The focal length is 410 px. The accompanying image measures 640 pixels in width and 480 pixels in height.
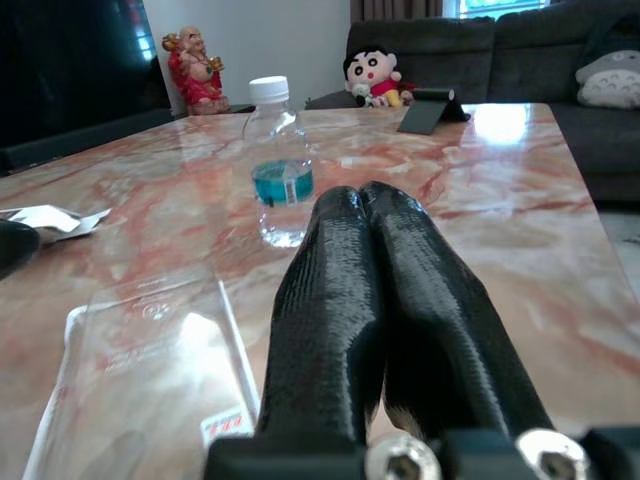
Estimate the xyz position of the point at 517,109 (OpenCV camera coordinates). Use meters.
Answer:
(0.361, -0.233, 0.725)

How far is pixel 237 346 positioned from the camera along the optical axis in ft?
0.795

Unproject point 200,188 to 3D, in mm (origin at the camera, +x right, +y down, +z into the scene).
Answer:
(-154, -62, 514)

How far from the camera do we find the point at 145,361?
240 mm

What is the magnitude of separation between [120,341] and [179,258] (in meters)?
0.104

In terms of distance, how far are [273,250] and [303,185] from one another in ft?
0.208

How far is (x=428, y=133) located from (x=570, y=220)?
32.5cm

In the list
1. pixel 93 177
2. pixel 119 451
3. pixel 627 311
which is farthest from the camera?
pixel 93 177

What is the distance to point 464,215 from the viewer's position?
365 mm

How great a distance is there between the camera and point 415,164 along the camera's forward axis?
504 millimetres

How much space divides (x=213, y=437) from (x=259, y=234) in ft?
0.690

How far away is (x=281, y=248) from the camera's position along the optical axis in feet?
1.137

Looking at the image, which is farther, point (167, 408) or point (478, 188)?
point (478, 188)

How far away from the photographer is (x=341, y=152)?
1.933 feet

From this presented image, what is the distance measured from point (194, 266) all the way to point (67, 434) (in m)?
0.156

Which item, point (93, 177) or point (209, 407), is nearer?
point (209, 407)

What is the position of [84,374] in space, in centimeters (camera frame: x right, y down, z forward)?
(-14.0, 8.2, 23.6)

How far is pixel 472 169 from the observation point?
46.8 centimetres

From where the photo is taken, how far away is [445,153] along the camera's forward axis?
532 millimetres

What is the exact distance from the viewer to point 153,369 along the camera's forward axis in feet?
0.766

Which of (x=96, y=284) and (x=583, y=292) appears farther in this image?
(x=96, y=284)

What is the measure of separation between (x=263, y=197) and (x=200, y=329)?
116mm

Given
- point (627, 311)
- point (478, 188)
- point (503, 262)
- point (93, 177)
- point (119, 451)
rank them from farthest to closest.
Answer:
point (93, 177), point (478, 188), point (503, 262), point (627, 311), point (119, 451)
